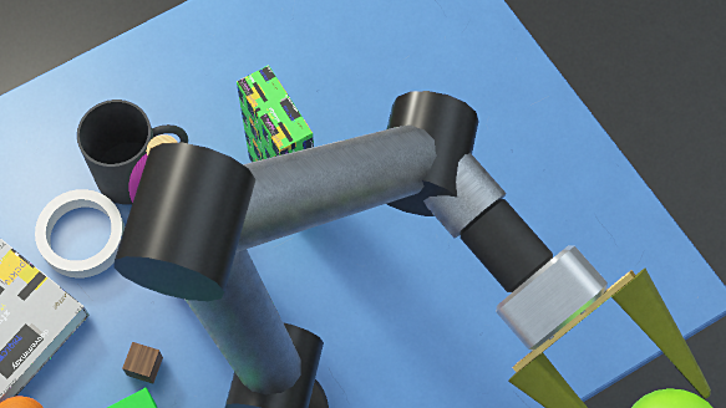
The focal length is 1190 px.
From this vantage point, how far off is the block at [142, 362] (meters)?
Answer:
Depth: 1.28m.
The mug at [117, 142]: less than 3m from camera? Yes or no?
Answer:
Yes.
Can you measure the block at [142, 362] to the mug at [117, 142] (meters)?
Answer:
Close to 0.28m.
please estimate depth for pixel [247, 117]
Measure in meters.
Answer:
The camera is 1.29m from pixel [247, 117].
How far into the scene is pixel [416, 366], counting from the camera (meters)?
Answer:
That's 1.32m.
I want to know how far pixel [96, 164] is from the camera. Measure in meters.
Answer:
1.29m.
